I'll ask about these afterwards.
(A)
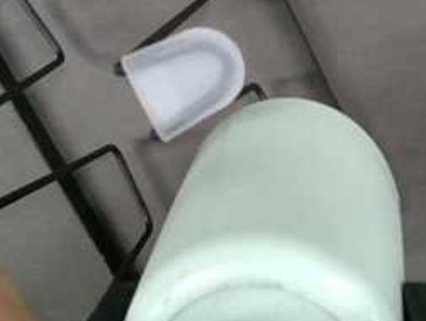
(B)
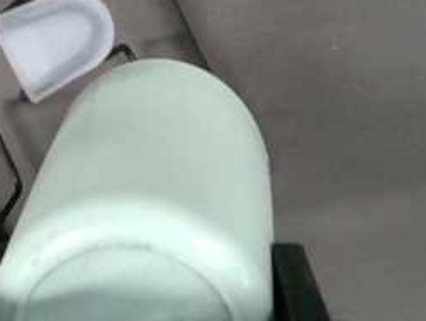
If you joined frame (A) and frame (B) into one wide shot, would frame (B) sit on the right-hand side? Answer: yes
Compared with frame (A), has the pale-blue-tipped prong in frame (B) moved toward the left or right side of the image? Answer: left
